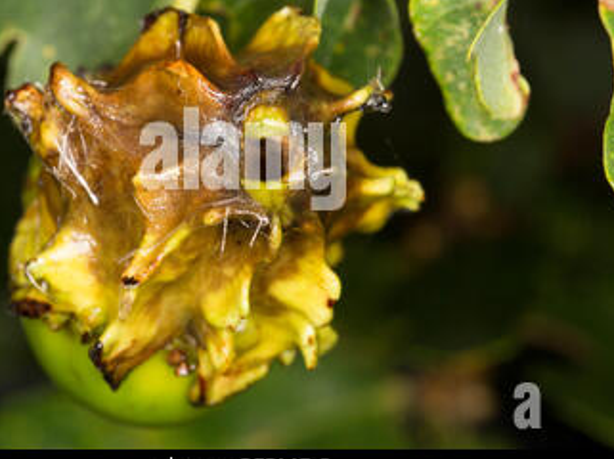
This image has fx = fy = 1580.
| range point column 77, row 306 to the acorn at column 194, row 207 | 0.8 cm |
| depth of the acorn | 7.4 cm |
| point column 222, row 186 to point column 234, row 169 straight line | 0.1 cm |
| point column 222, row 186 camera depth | 7.4 cm |
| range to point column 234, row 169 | 7.4 cm |
